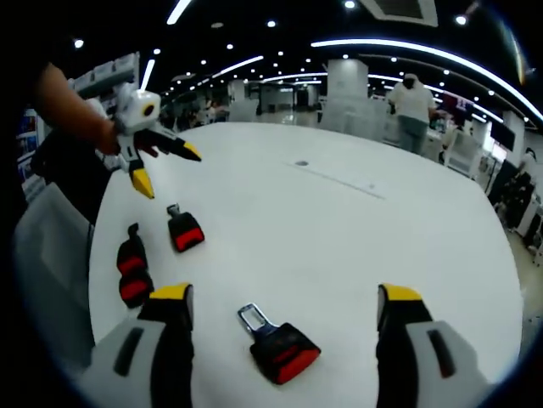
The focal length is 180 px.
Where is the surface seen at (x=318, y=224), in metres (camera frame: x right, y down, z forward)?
(0.067, 0.027, 0.291)

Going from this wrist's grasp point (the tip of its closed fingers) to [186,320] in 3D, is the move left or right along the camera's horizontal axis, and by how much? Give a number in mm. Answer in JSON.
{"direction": "left", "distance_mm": 44}

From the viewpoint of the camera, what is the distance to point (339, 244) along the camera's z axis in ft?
0.825

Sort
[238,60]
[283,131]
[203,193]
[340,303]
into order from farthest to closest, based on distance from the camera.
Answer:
[238,60] > [283,131] > [203,193] > [340,303]

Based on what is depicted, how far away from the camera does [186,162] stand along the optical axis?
1.987ft

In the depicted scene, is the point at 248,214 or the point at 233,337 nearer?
the point at 233,337

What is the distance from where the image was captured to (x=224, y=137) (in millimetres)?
939

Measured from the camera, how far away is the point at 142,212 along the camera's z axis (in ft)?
1.108

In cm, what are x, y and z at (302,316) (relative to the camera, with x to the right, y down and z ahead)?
(2.6, 11.5, 16.5)

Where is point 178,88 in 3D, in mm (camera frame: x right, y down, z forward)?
(-3629, -4358, 4700)

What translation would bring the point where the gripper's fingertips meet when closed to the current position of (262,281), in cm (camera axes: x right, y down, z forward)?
(-2.3, 2.7, 7.9)

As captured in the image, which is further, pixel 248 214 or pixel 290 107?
pixel 290 107

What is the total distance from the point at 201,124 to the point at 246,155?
205.87 inches

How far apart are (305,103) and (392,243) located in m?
6.419

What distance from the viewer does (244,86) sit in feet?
17.296

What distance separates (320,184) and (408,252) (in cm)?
24.9

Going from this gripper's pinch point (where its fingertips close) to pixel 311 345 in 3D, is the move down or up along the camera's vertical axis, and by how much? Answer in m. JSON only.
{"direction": "down", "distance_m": 0.052}

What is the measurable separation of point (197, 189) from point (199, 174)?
10.5 centimetres

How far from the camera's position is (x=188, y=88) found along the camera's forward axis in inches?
191.99

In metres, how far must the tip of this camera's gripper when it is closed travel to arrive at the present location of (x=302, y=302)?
0.073

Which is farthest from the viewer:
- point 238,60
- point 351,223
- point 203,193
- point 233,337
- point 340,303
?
point 238,60

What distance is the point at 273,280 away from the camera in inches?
8.09

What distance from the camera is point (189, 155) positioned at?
28.7 centimetres

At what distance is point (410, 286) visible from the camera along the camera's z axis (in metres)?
0.173

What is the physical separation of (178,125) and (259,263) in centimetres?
591.1

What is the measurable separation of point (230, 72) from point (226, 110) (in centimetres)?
198.4
